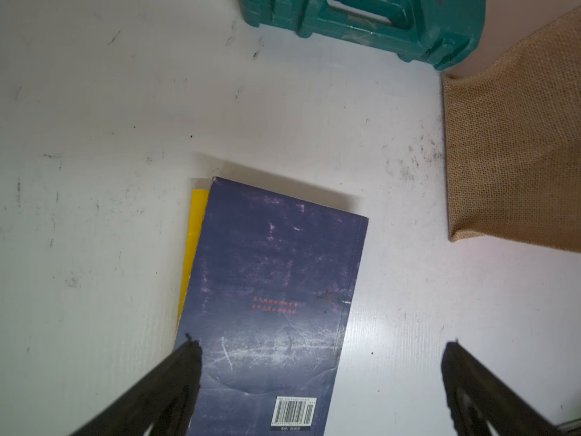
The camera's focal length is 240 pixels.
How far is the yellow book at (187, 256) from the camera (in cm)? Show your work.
True size ≈ 11.5 cm
Opposite edges: (176, 323), (200, 189)
Size in the image = √((200 - 176)² + (323 - 189)²) = 136 px
Distance from the camera = focal length · true size / size in the image = 240 · 11.5 / 136 = 20.3 cm
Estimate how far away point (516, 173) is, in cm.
25.0
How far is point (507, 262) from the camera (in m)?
0.340
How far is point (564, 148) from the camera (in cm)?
21.5
